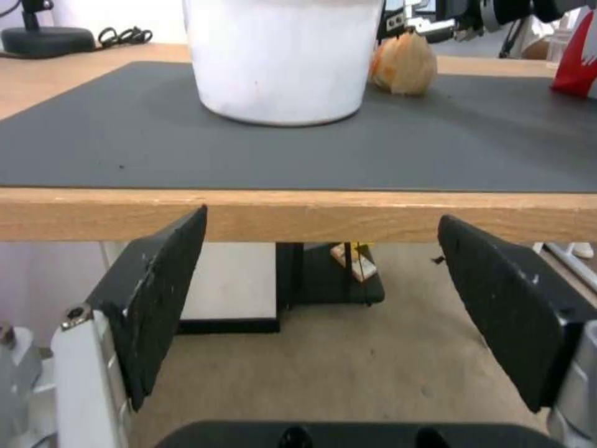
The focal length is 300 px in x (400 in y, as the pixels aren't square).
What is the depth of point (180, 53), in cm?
62.3
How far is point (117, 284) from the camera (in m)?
0.084
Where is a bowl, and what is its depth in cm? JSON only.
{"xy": [280, 58], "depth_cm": 26.5}
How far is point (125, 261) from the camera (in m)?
0.091
